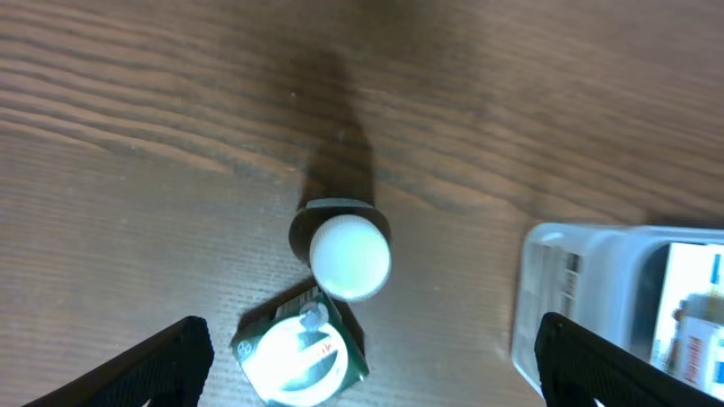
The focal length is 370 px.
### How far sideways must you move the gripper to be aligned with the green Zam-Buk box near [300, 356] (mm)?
left 38 millimeters

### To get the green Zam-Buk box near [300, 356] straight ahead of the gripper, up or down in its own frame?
down

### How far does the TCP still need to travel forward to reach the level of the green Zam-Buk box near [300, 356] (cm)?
8.9 centimeters

